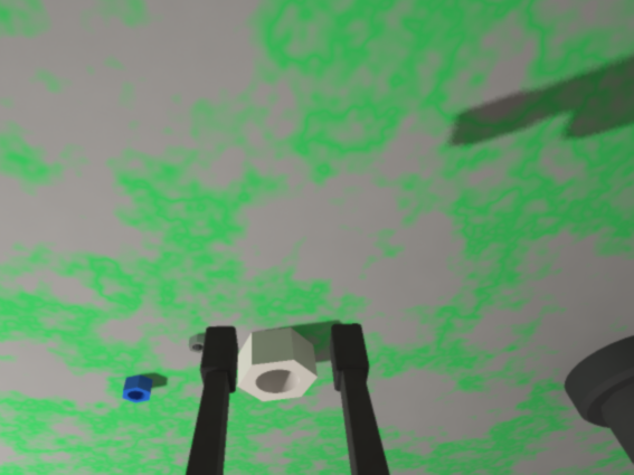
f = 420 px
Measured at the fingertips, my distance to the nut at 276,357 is 4.1 in.
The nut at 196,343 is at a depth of 9.2 in.
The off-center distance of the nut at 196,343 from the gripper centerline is 1.8 in left.
